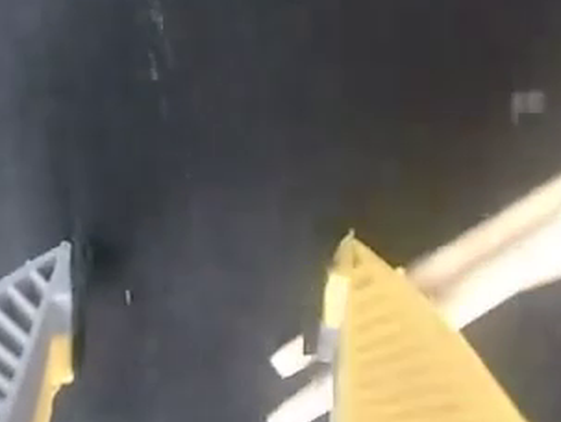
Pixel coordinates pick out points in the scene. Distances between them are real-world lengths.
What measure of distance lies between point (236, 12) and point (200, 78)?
0.01 metres

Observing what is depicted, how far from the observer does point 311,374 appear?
14.2 centimetres

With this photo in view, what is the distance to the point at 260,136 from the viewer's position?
4.50 inches

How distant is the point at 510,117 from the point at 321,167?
0.086 ft

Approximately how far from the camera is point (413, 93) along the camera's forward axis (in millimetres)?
114

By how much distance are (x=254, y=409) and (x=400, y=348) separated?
0.05m

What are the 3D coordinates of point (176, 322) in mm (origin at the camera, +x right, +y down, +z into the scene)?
(-16, 17, 131)

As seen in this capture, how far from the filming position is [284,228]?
0.406 feet

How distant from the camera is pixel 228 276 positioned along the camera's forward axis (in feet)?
0.42

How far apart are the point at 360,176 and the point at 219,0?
33 millimetres

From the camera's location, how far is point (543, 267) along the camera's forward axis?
13.3cm

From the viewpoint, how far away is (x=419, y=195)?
0.408ft

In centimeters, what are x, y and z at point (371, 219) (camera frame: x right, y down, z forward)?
(1.3, 0.1, 12.5)

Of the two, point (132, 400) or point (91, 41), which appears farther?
point (132, 400)

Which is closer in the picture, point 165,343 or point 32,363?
point 32,363

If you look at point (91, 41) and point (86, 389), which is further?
point (86, 389)

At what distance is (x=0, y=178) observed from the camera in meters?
0.11

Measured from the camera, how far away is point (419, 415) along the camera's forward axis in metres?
0.10

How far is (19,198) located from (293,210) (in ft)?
0.13

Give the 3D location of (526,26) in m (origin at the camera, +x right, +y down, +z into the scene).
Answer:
(0.031, -0.024, 0.111)

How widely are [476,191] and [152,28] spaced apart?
2.09 inches
